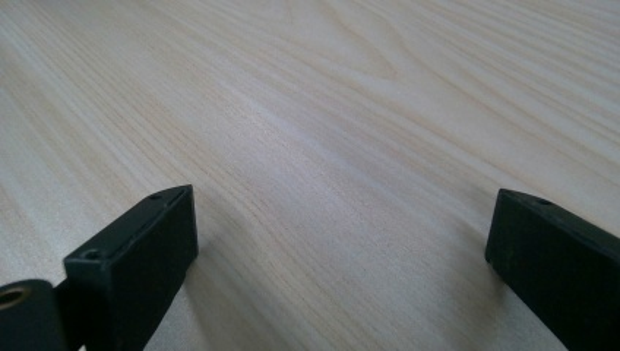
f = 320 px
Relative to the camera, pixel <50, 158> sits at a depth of 0.11 metres.
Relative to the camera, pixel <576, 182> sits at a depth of 0.11 metres.
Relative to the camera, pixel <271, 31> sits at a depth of 0.14 metres.
